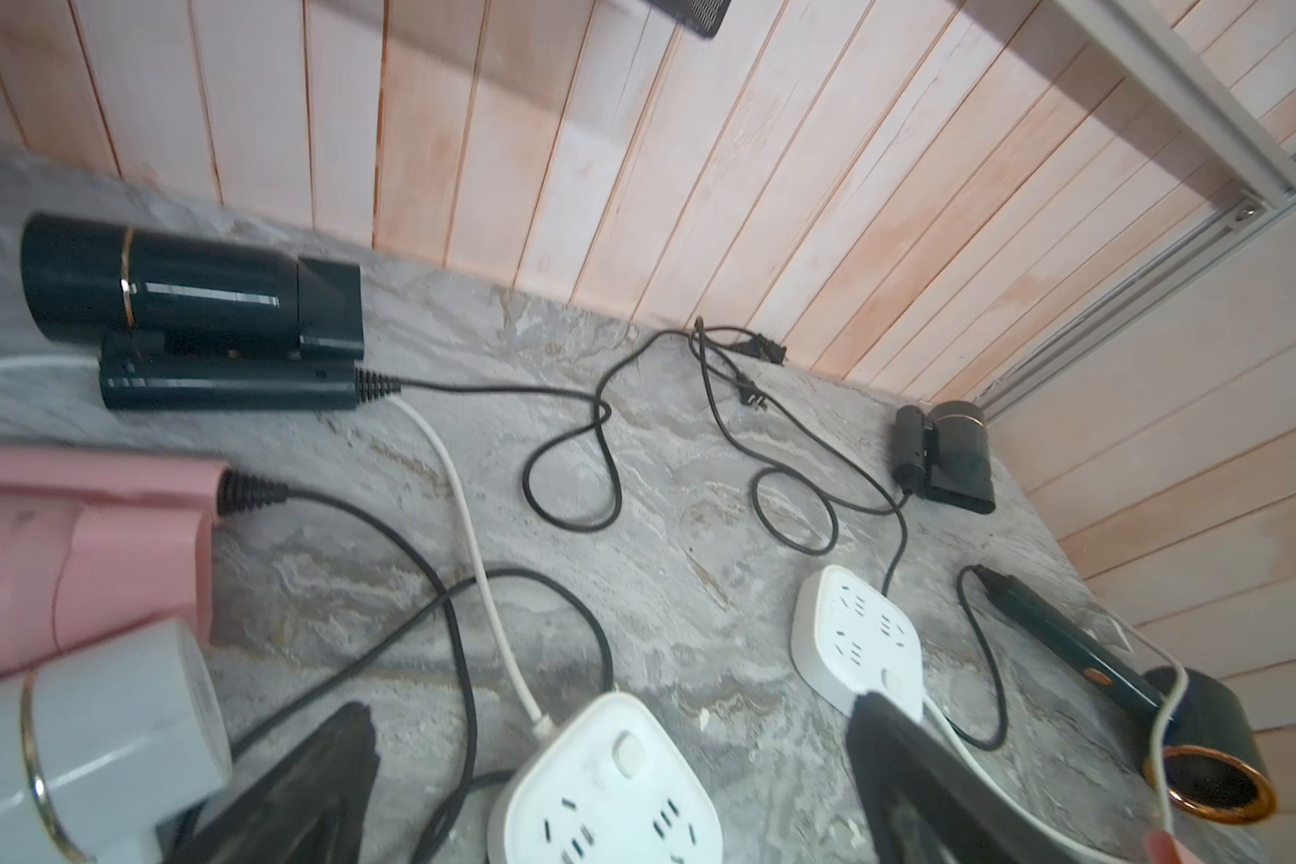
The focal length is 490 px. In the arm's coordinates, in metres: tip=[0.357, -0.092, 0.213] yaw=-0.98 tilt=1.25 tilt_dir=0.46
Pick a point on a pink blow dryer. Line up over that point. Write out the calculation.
Pink blow dryer: pixel (69, 534)
Spot straight below the gripper: (462, 846)
Gap right in the image ≈ -0.178 m
Gap up in the image ≈ 0.078 m
Image right, in the arm's axes = (cos(yaw), sin(yaw)) = (cos(-0.98), sin(-0.98)) = (0.557, -0.830)
Image up, in the arm's axes = (-sin(yaw), cos(yaw)) = (0.830, 0.557)
Move = gap right · image right + gap up · image up = -0.178 · (0.557, -0.830) + 0.078 · (0.830, 0.557) = (-0.034, 0.191) m
Goal = tip + move = (0.357, -0.092) + (-0.034, 0.191) = (0.323, 0.099) m
Length of the move = √((-0.034)² + 0.191²) = 0.194 m
Lined up already (within 0.02 m)? 0.194 ≥ 0.02, so no
